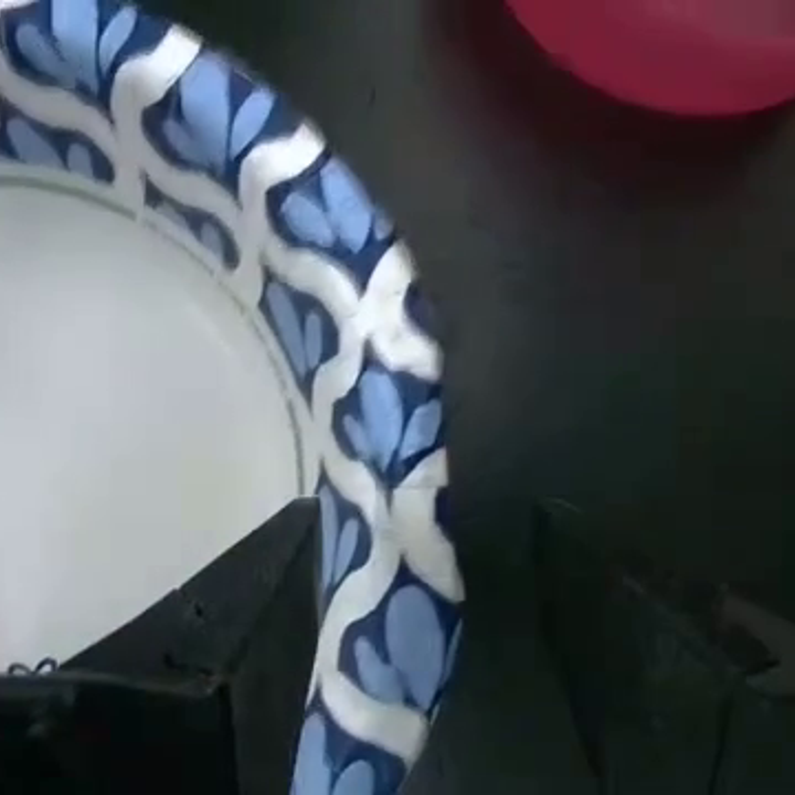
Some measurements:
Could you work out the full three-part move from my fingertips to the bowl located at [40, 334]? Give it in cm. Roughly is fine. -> 8 centimetres left, 2 centimetres up and 5 centimetres forward, relative to the hand.
